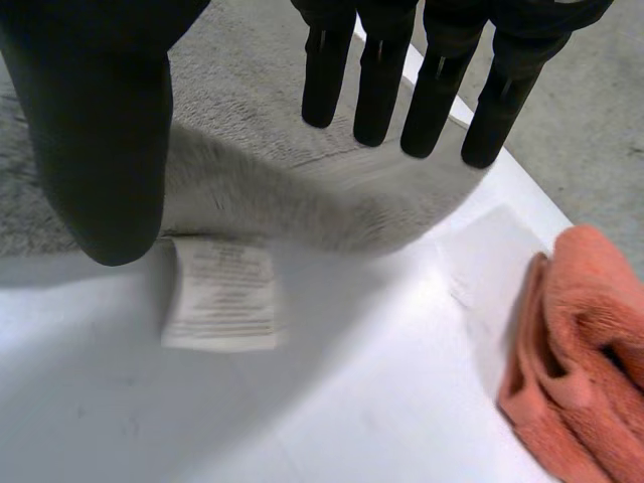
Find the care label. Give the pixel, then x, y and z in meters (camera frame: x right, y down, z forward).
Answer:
(219, 294), at (-0.039, 0.022, 0.156)

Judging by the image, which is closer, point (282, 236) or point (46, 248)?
point (46, 248)

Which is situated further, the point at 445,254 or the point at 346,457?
the point at 445,254

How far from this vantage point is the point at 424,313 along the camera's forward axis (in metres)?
0.223

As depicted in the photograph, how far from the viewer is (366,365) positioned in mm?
178

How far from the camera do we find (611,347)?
0.193 metres

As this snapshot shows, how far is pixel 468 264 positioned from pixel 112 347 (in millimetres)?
237

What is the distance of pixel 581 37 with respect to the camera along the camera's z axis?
1.593 ft

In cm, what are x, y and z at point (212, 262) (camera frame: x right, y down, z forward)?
(-4.3, 1.0, 16.2)

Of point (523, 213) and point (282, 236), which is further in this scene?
point (523, 213)

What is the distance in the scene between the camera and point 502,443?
197mm

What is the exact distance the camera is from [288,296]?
0.175m

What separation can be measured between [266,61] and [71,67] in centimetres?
26.2

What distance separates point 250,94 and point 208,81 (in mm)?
27

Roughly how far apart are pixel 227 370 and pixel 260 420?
0.066 feet

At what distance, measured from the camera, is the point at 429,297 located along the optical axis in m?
0.234

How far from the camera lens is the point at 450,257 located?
27.6 cm

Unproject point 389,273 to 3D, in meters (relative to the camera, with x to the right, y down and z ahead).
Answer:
(0.041, 0.020, 0.227)
